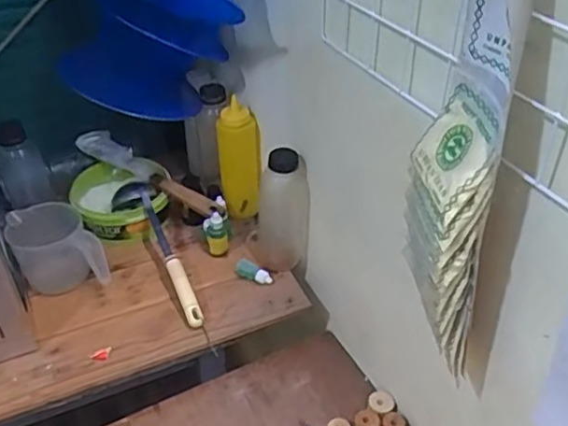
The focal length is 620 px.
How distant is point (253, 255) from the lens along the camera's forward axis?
97.3cm

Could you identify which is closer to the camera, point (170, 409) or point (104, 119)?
point (170, 409)

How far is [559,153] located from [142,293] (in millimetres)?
612

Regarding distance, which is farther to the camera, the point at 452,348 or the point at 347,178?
the point at 347,178

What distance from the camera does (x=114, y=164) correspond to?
3.334 ft

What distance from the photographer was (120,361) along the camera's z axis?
2.628ft

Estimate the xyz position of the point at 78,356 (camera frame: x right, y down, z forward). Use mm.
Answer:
(-268, 186, 806)

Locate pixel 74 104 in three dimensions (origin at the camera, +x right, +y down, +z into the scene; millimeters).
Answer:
(-310, -161, 917)

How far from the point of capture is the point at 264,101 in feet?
3.064

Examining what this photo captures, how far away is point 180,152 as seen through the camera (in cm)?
113.5

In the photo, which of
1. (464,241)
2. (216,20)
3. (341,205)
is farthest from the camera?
(341,205)

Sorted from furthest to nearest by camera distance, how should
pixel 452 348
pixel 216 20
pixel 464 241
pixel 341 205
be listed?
pixel 341 205
pixel 216 20
pixel 452 348
pixel 464 241

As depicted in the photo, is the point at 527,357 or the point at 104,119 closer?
the point at 527,357

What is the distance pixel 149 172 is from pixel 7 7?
0.376 m

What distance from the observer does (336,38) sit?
0.697m

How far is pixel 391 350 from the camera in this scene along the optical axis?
86.5 cm

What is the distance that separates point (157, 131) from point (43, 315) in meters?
0.357

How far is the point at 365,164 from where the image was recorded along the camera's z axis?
86.7cm

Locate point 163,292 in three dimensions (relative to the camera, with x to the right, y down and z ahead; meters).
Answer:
(-0.174, 0.115, 0.891)

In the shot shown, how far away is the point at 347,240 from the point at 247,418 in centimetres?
29.4

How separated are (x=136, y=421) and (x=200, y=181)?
1.437ft

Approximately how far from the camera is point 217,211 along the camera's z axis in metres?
0.914

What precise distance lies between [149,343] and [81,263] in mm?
174
